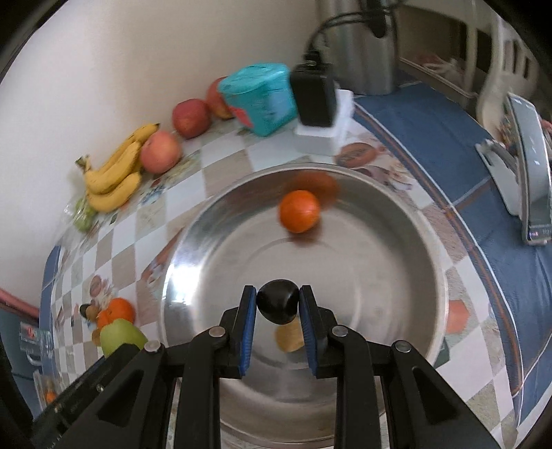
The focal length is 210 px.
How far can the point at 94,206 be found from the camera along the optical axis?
0.312 metres

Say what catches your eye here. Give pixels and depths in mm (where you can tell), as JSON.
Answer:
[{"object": "black adapter", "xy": [314, 98], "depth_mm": 170}, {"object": "green mango", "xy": [120, 336], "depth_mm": 98}, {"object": "small dark fruit", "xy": [277, 304], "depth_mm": 112}, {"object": "phone", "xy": [528, 165]}, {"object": "small brown fruit", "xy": [288, 338], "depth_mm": 138}]

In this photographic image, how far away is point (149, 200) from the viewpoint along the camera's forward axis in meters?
0.289

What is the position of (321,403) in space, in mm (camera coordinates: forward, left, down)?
(123, -35, 127)

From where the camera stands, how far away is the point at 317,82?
0.496 feet

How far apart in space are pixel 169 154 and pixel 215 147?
7.6cm

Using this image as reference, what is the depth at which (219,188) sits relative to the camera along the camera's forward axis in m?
0.246

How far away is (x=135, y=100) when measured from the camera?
0.288 meters

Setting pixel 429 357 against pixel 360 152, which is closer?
pixel 429 357

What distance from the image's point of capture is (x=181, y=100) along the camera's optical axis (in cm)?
32.9

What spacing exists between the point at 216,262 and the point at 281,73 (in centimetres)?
23.2

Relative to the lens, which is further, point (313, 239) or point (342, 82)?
point (342, 82)

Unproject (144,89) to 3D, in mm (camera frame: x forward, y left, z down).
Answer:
(278, 256, -290)

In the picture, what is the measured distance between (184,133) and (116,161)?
0.136 meters

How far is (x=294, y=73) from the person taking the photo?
6.20 inches

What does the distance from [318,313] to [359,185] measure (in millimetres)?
116

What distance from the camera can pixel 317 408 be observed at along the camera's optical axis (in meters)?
0.120

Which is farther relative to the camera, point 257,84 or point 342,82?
point 342,82
